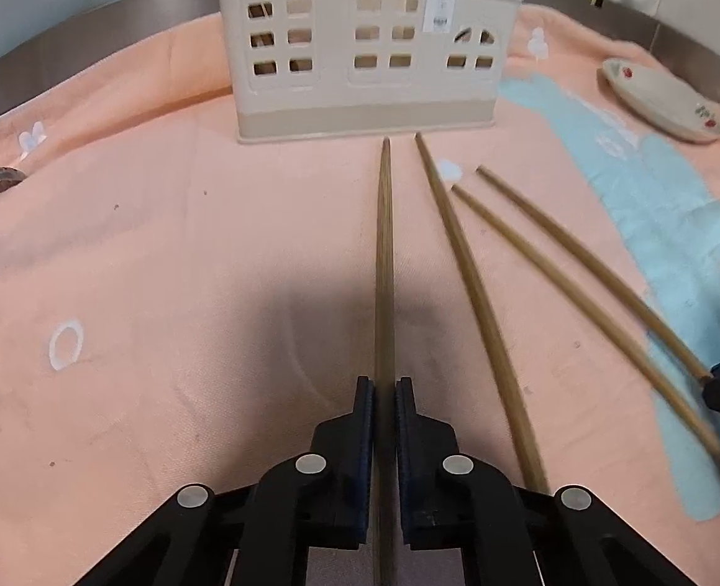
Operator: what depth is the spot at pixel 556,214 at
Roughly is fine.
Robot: The camera sees the spot at pixel 556,214 at a depth of 201 mm.
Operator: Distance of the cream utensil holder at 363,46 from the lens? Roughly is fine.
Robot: The range from the camera to the cream utensil holder at 363,46 is 194 mm.
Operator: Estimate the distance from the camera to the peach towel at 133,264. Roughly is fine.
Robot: From the lens, the peach towel at 133,264 is about 173 mm away.
